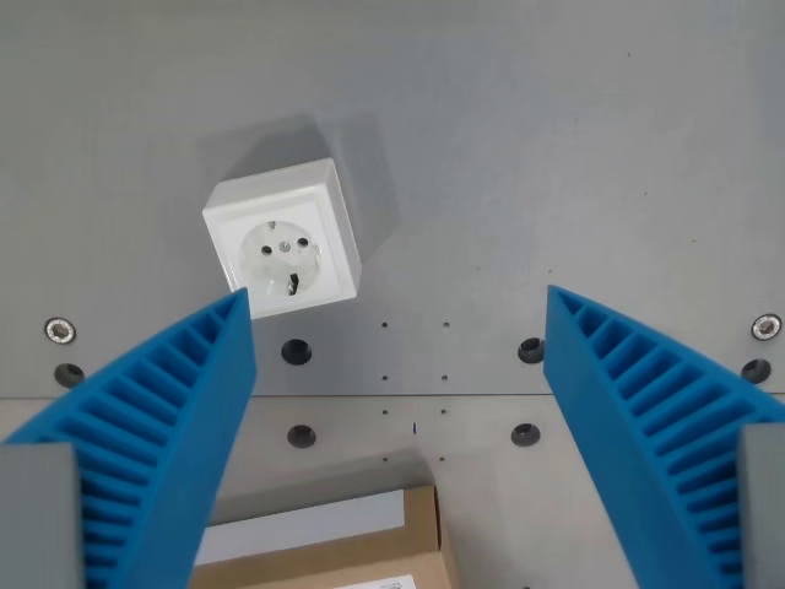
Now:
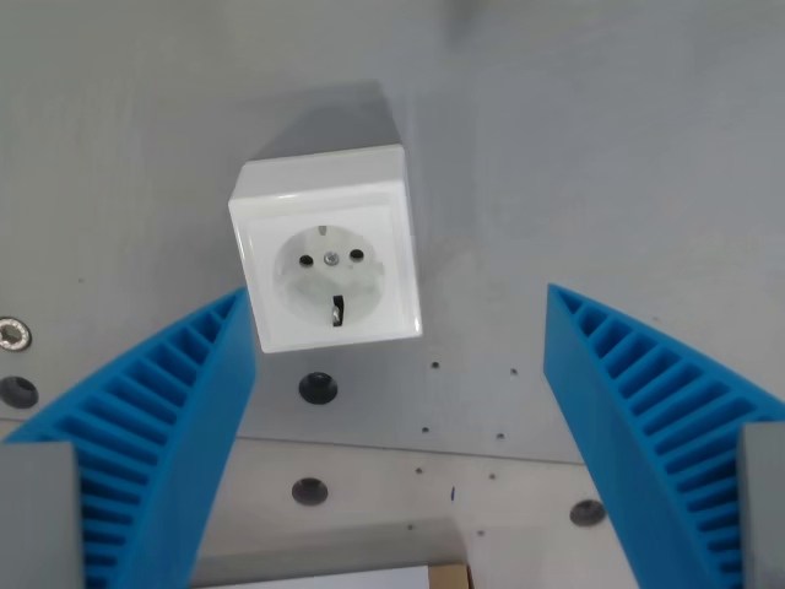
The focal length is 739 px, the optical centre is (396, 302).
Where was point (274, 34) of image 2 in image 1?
[226, 87]
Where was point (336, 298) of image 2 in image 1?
[292, 276]
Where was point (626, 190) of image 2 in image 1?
[507, 174]
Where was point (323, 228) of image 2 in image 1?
[272, 224]
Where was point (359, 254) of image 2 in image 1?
[305, 241]
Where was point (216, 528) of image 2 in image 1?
[232, 473]
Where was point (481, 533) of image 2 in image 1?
[442, 458]
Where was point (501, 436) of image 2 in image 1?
[445, 377]
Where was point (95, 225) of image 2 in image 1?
[113, 241]
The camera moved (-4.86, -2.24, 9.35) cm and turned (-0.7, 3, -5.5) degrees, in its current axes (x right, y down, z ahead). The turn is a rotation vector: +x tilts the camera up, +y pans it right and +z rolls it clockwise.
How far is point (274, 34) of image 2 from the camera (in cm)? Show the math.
Same point in image 1: (226, 87)
Lens distortion: small
With the camera's turn undone = (226, 87) rotated by (0.7, -3, 5.5) degrees = (206, 57)
Shift in x = 206 - 274 = -68 px
Pixels from centre = 206 - 396 = -190 px
Depth = (focal length * move right - pixels from centre * move ahead) / shift = (739 * (-4.86) - (-190) * 9.35) / (-68) = (-3591.54 - (-1776.5)) / (-68) = -1815.04 / (-68) = 26.7 cm
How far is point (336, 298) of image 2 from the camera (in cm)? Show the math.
Same point in image 1: (292, 276)
Lens distortion: small
With the camera's turn undone = (292, 276) rotated by (0.7, -3, 5.5) degrees = (256, 255)
Shift in x = 256 - 336 = -80 px
Pixels from centre = 256 - 396 = -140 px
Depth = (focal length * move right - pixels from centre * move ahead) / shift = (739 * (-4.86) - (-140) * 9.35) / (-80) = (-3591.54 - (-1309)) / (-80) = -2282.54 / (-80) = 28.5 cm
